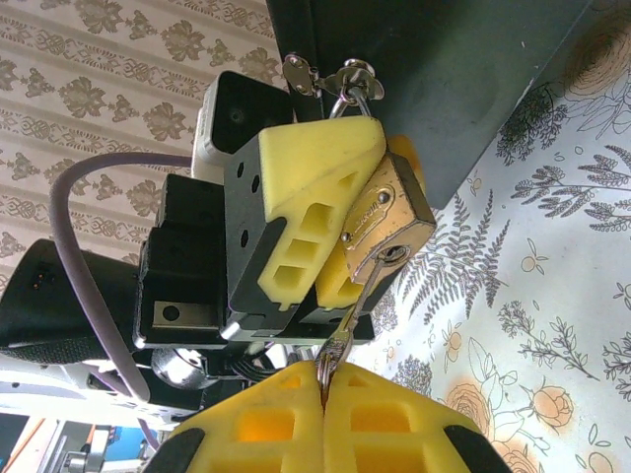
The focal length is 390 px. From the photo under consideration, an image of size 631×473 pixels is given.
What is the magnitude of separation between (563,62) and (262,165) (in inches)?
7.15

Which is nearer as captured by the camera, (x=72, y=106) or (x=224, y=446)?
(x=224, y=446)

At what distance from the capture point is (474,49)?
4.95 inches

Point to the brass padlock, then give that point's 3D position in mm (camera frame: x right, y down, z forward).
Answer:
(389, 222), at (18, -4, 99)

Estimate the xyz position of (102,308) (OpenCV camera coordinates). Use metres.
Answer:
(-0.086, 0.029, 0.152)

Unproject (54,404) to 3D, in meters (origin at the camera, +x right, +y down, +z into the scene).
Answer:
(-0.242, 0.155, 0.350)

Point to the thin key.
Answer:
[357,301]

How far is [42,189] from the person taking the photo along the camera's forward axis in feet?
2.178

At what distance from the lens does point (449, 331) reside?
0.783ft

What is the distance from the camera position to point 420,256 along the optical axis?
29.5 cm

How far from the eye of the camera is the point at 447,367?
233 millimetres

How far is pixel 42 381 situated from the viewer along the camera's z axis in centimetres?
26.0

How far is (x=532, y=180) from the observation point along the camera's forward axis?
20.1 centimetres

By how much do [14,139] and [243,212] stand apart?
2.384ft

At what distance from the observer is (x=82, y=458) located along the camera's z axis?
0.834 metres

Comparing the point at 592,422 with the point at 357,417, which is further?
the point at 592,422

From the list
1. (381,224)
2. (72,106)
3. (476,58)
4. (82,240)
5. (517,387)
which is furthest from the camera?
(82,240)

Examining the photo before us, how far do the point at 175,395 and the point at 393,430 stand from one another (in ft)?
0.665

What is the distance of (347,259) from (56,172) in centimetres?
72.9
